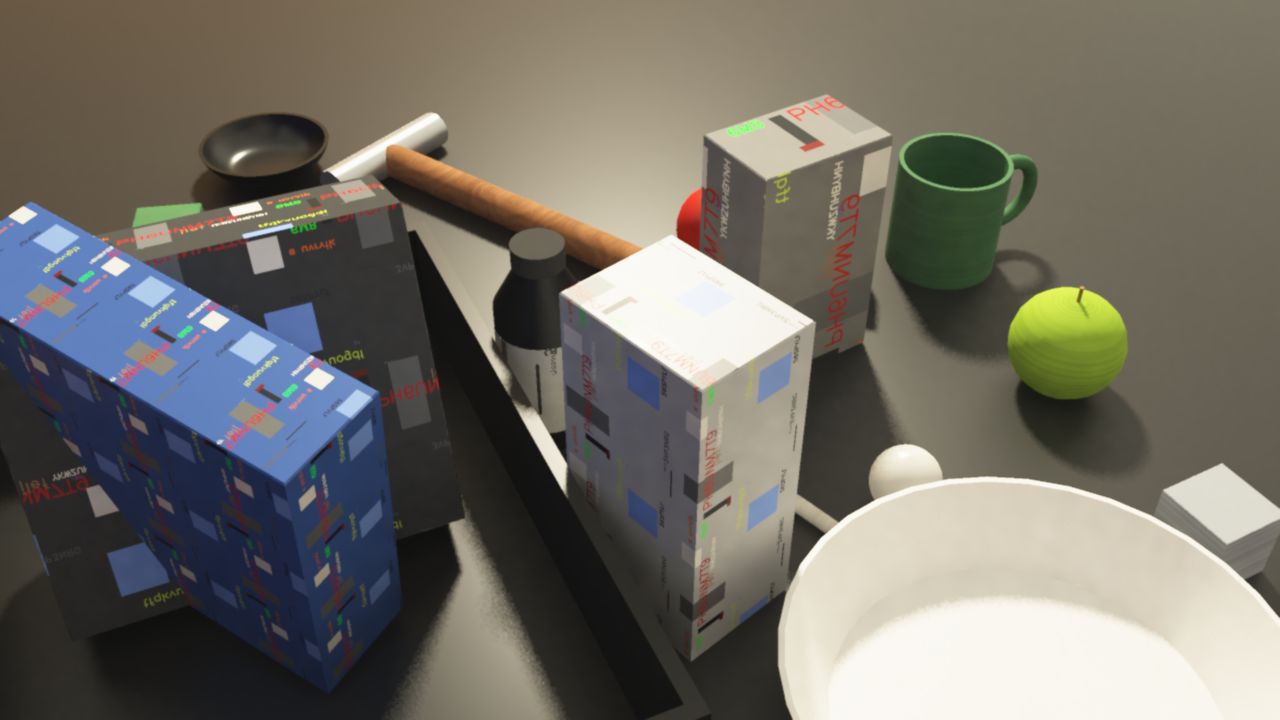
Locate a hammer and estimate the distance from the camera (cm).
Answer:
(471, 191), 92.9 cm

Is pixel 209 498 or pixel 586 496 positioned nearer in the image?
pixel 209 498

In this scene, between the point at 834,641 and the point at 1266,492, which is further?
the point at 1266,492

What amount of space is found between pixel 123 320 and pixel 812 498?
14.82 inches

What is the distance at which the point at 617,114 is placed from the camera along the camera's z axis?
1064 mm

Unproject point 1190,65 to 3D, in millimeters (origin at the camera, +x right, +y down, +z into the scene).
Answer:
(486, -260, 1134)

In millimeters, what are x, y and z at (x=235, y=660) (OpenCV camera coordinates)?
(-199, 148, 633)

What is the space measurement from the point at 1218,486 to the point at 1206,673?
102mm

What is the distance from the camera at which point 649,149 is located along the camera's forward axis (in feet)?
3.347

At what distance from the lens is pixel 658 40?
3.840ft

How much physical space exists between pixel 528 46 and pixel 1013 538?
2.242 feet

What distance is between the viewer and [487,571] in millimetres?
677

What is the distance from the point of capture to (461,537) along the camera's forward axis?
2.283 ft

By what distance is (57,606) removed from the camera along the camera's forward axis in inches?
25.93

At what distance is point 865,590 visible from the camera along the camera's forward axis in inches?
25.80

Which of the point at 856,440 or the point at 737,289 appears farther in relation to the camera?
the point at 856,440

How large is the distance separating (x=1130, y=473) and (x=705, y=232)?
28.3 centimetres

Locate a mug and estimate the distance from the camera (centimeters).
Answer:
(950, 219), 84.0 centimeters

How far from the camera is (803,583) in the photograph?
2.035 feet
